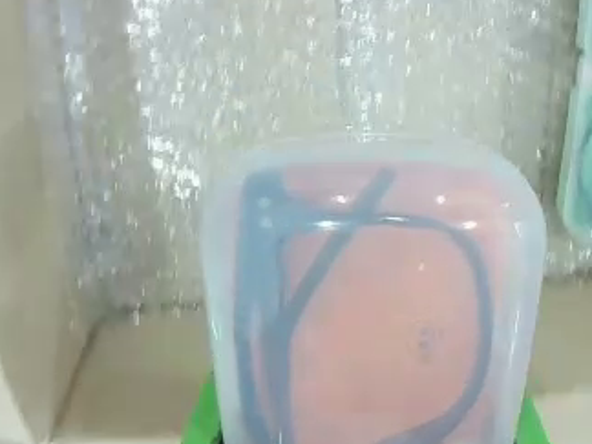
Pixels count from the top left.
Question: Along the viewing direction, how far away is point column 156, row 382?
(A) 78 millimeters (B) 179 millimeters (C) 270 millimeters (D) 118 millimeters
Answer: (C) 270 millimeters

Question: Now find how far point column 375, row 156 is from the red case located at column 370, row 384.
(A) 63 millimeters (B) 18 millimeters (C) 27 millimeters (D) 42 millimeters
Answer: (D) 42 millimeters

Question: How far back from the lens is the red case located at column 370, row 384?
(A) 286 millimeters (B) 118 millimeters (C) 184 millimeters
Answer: (B) 118 millimeters

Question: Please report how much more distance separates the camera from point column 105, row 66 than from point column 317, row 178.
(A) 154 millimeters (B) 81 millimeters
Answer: (A) 154 millimeters

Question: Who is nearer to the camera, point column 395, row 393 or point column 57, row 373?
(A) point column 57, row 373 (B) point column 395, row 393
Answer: (B) point column 395, row 393

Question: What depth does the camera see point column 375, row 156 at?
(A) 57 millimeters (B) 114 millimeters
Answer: (B) 114 millimeters

